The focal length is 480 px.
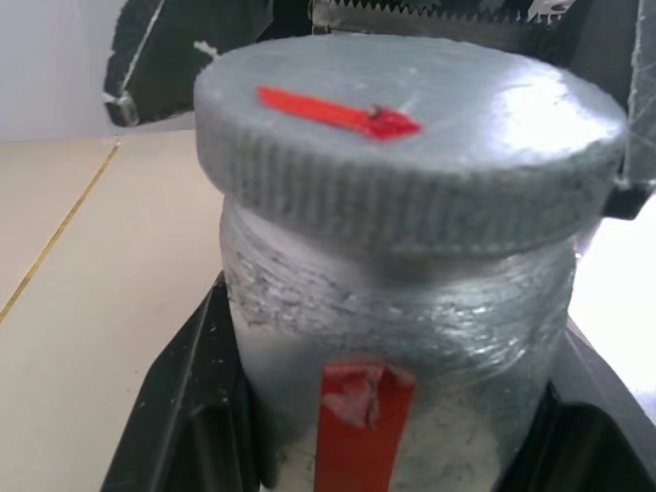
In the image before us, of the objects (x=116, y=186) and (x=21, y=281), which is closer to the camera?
(x=21, y=281)

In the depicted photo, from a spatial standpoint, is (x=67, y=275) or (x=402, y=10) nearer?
(x=402, y=10)

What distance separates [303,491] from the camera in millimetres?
65

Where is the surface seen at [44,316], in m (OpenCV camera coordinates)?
(-0.196, 0.049, 0.324)

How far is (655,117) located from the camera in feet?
0.184

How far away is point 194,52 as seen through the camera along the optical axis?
70 millimetres

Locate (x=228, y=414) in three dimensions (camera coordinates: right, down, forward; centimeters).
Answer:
(-1.2, 2.1, 5.9)

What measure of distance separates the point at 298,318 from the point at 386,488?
2.6 cm

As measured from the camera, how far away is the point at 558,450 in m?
0.063

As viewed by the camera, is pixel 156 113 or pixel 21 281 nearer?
pixel 156 113

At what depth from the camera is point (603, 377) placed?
0.211 ft

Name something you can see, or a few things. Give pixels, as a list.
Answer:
- jar (395, 431)

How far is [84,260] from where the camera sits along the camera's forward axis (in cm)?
37.7

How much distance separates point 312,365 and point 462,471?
2.5 cm

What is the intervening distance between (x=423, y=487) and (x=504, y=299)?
0.027 meters

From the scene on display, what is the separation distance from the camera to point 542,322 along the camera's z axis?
0.056 meters

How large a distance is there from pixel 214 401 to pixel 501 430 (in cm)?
3.5

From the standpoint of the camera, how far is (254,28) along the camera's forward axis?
3.63 inches
